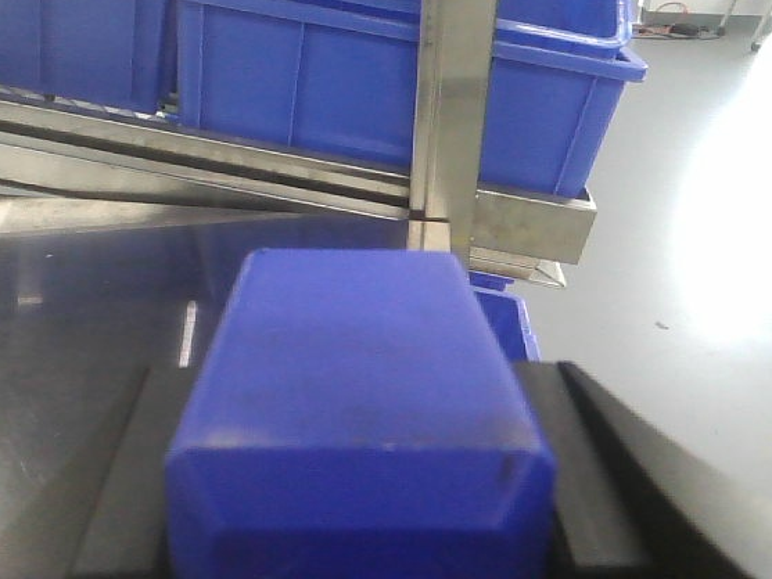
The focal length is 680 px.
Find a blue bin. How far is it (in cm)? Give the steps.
Location: (358, 441)
Edge pixels: (183, 414), (531, 414)
Apparent span = 531 - 183 = 348 px
True span ≈ 3.9 cm
Depth = focal length * true span / apparent span = 680 * 3.9 / 348 = 7.6 cm
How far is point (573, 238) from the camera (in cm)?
71.5
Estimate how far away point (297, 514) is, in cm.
7.0
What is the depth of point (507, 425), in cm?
7.4
